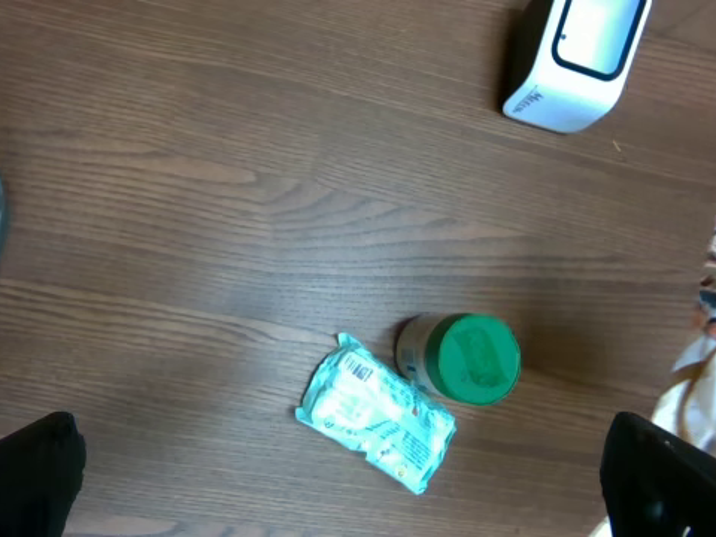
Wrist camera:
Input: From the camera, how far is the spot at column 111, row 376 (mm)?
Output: 358 millimeters
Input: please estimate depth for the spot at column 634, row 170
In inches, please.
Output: 20.6 inches
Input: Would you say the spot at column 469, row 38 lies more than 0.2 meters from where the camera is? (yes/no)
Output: yes
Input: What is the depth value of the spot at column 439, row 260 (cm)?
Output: 44.7 centimeters
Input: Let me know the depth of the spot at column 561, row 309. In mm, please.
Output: 479 millimeters
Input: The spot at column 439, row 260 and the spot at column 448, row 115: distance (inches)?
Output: 5.5 inches
